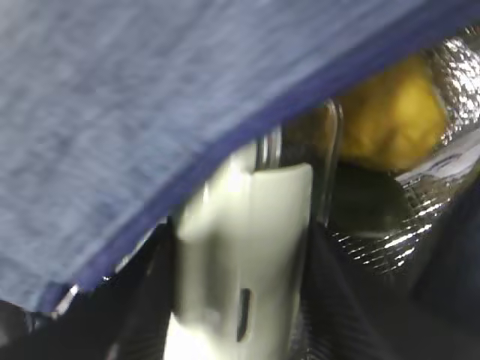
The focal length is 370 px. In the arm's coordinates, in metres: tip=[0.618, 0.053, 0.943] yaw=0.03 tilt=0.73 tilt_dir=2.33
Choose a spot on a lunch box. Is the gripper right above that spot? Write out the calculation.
Lunch box: pixel (240, 255)
Going straight down, the gripper lands at: (238, 243)
Gap right in the image ≈ 0.014 m
Gap up in the image ≈ 0.000 m
Image right, in the arm's axes = (cos(yaw), sin(yaw)) = (cos(0.03), sin(0.03)) = (1.000, 0.030)
Image up, in the arm's axes = (-sin(yaw), cos(yaw)) = (-0.030, 1.000)
Move = gap right × image right + gap up × image up = 0.014 × (1.000, 0.030) + 0.000 × (-0.030, 1.000) = (0.014, 0.000) m
Goal = tip + move = (0.618, 0.053) + (0.014, 0.000) = (0.632, 0.053) m
Length of the move = √(0.014² + 0.000²) = 0.014 m
Lined up (within 0.02 m)? 0.014 < 0.02, so yes
